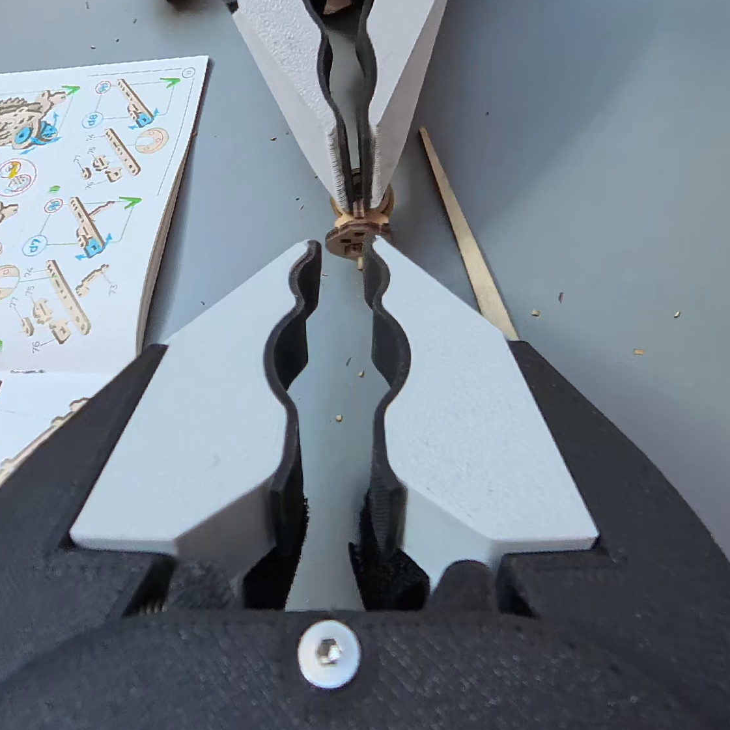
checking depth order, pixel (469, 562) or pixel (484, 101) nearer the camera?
pixel (469, 562)
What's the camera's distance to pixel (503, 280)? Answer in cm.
17.6 centimetres
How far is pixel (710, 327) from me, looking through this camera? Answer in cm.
16.4 centimetres
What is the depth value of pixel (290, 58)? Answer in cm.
13.6 centimetres
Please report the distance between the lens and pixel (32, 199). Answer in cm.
20.5 centimetres
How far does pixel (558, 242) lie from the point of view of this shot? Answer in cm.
17.8 centimetres
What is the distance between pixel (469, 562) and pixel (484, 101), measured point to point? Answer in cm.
19.1 centimetres
